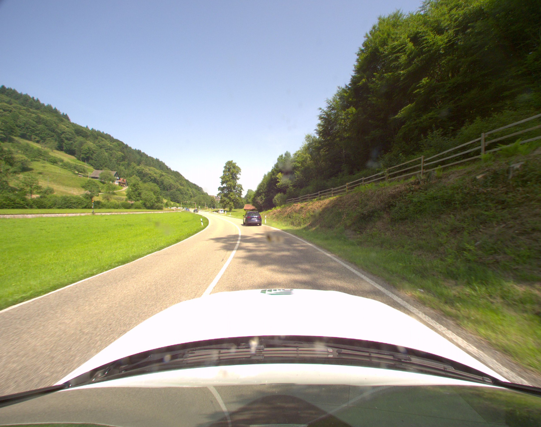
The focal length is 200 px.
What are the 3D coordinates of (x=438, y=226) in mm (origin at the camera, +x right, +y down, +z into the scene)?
(4941, 437, 6102)

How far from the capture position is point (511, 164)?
515 cm

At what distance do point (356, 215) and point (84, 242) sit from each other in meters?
23.2

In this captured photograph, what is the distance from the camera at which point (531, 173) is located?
4.75 m

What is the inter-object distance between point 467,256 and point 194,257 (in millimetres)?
7638

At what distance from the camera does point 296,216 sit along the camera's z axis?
24382 millimetres

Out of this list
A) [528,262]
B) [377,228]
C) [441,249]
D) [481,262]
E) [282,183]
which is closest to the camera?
[528,262]

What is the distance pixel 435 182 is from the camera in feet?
25.9

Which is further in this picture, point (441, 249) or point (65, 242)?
point (65, 242)

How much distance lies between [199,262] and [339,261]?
14.1ft

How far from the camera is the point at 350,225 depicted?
11812mm

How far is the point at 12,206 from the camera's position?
6866 centimetres

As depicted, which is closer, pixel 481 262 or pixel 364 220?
pixel 481 262

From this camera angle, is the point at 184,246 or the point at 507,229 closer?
the point at 507,229

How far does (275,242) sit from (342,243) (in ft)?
10.3

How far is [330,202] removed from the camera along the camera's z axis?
1846cm

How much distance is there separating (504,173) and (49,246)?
2732 centimetres

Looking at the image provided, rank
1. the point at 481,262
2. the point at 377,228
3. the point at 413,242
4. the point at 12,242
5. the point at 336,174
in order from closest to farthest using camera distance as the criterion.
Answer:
the point at 481,262 < the point at 413,242 < the point at 377,228 < the point at 12,242 < the point at 336,174

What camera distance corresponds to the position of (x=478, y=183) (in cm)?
566

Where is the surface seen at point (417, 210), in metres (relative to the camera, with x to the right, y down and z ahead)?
(5.41, -0.07, 7.66)

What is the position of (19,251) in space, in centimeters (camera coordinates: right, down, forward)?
(-1832, 277, 1454)

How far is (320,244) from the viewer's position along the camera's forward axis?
9026mm

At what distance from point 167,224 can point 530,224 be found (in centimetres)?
4054
